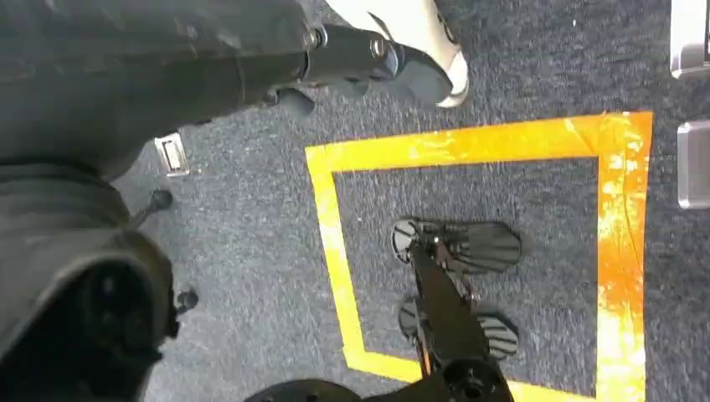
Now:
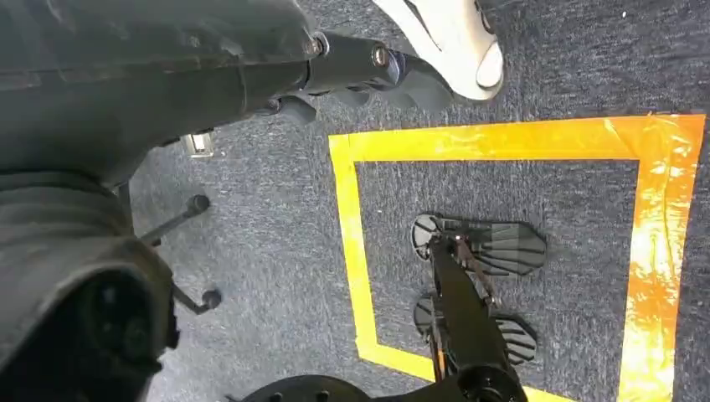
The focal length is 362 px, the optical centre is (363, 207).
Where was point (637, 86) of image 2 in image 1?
[591, 88]
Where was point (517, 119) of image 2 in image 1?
[485, 123]
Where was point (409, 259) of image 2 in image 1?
[390, 264]
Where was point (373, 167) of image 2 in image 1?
[351, 177]
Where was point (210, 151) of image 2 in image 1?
[186, 169]
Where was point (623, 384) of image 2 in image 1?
[600, 370]
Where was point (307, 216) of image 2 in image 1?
[288, 228]
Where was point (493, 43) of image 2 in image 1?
[458, 52]
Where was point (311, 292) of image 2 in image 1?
[295, 305]
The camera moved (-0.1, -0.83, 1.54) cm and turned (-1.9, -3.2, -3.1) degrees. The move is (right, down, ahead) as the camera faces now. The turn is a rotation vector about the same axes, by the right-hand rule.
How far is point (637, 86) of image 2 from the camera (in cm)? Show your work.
In image 1: (591, 88)
Lens distortion: small
Corrected for the turn = (591, 88) rotated by (1.9, 3.2, 3.1) degrees = (630, 83)
Shift in x = 630 - 637 = -7 px, too small to triangulate
Estimated depth ≈ 54.7 cm
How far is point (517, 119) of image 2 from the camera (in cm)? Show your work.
In image 1: (485, 123)
Lens distortion: small
Corrected for the turn = (485, 123) rotated by (1.9, 3.2, 3.1) degrees = (514, 116)
Shift in x = 514 - 517 = -3 px, too small to triangulate
Estimated depth ≈ 63.6 cm
